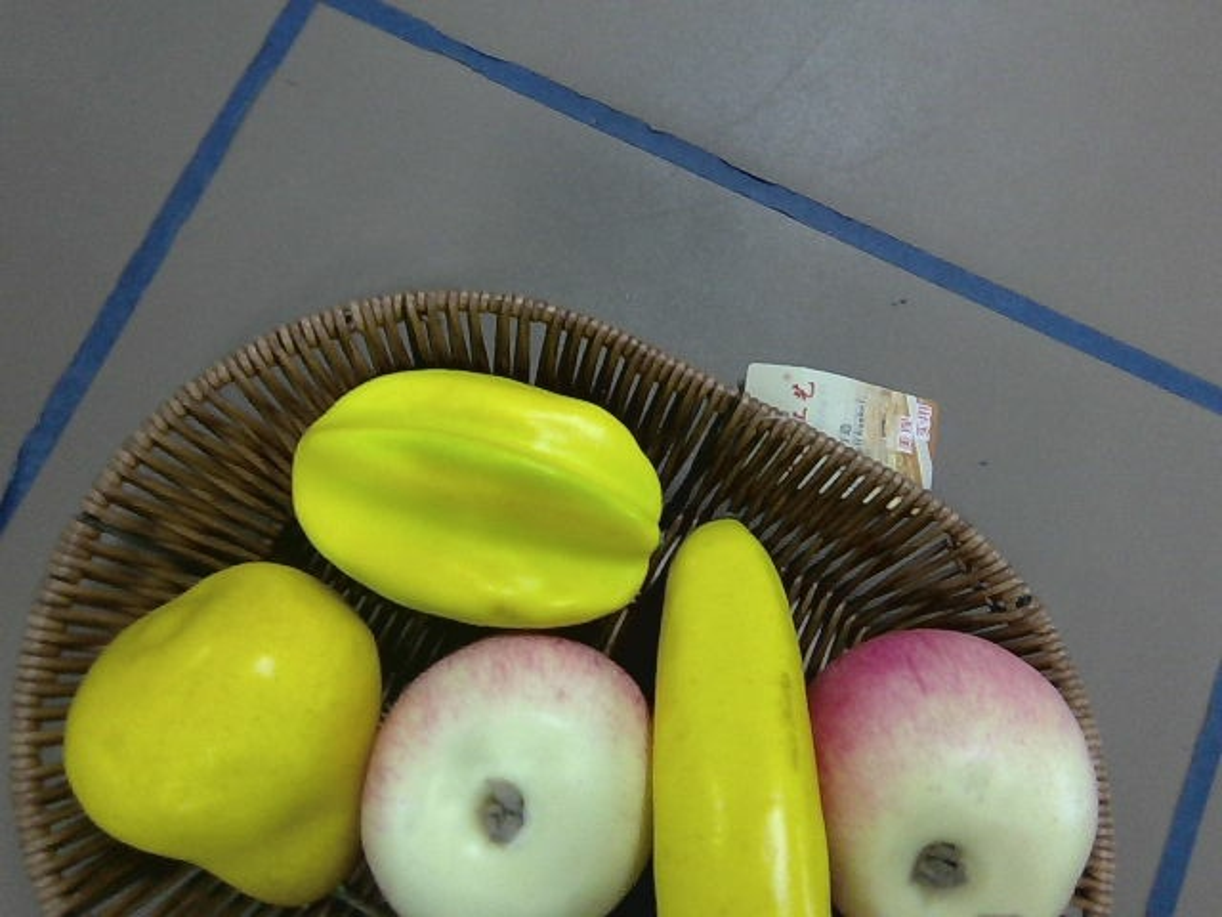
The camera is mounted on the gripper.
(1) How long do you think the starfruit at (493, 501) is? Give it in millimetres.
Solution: 102
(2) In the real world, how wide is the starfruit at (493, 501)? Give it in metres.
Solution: 0.069
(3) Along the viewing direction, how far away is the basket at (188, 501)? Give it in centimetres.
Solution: 26.2
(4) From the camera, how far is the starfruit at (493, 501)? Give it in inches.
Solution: 9.1
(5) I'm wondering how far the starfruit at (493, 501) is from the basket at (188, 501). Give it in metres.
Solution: 0.099
